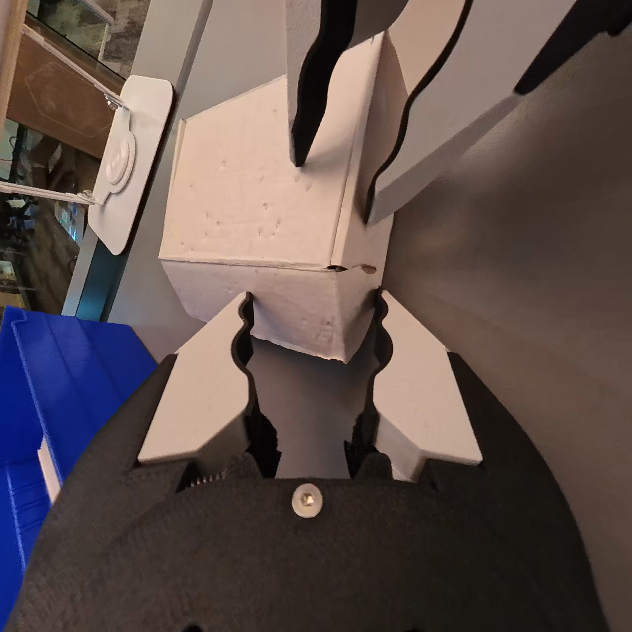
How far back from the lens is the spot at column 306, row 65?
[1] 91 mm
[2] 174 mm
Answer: 1
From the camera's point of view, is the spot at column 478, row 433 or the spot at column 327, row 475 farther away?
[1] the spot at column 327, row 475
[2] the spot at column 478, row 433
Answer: 1
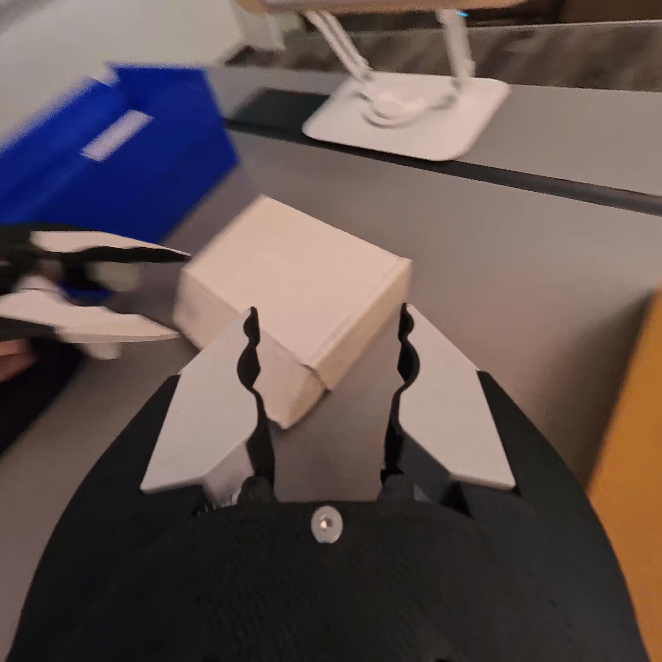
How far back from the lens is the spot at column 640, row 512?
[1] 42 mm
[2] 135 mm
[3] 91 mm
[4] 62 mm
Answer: 2
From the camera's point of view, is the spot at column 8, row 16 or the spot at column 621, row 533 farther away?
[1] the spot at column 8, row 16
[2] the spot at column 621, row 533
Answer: 1
